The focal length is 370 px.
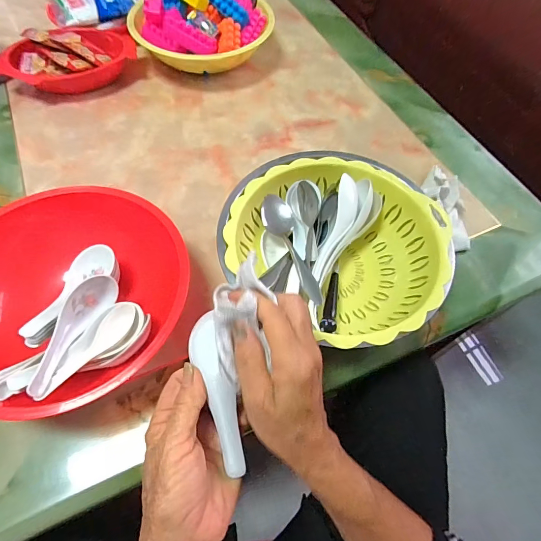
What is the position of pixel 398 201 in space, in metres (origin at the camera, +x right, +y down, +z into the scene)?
(0.161, -0.087, 0.466)

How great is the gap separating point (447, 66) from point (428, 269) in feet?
4.143

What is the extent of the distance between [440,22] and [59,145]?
55.58 inches

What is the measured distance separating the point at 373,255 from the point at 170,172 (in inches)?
12.56

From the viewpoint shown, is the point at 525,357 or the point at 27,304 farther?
the point at 525,357

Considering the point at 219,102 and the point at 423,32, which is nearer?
the point at 219,102

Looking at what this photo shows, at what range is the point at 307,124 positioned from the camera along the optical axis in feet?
2.012

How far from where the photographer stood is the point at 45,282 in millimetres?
398

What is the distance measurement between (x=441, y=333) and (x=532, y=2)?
1.203 metres

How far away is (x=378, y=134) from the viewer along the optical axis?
609 millimetres

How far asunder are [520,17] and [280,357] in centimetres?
141.0

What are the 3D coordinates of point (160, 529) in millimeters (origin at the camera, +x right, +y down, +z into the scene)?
(-65, 154, 219)

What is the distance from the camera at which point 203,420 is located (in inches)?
10.70

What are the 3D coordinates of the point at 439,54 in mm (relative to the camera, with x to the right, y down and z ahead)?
(629, -801, 1368)

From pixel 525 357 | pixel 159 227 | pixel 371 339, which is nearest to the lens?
pixel 371 339

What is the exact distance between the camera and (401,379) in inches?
19.42

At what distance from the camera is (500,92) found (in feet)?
3.633

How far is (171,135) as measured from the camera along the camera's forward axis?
23.38 inches

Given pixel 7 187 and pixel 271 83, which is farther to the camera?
pixel 271 83

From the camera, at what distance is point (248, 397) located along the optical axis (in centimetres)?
25.3

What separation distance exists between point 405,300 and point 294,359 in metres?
0.225

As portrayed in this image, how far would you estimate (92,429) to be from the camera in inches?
14.78

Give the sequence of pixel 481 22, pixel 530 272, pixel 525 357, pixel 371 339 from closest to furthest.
pixel 371 339, pixel 530 272, pixel 525 357, pixel 481 22
